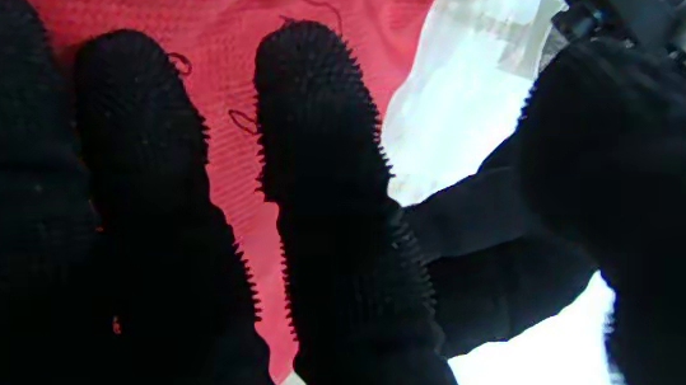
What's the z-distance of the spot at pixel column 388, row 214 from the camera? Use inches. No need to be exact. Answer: 4 in.
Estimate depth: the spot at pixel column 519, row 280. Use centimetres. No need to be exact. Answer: I'd say 28 cm.
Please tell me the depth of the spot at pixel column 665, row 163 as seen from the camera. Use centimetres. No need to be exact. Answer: Maybe 7 cm.
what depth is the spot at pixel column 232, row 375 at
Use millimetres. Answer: Its depth is about 93 mm.
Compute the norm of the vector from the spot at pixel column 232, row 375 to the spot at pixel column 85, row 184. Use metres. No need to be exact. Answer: The distance is about 0.03 m.
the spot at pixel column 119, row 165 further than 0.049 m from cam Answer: Yes
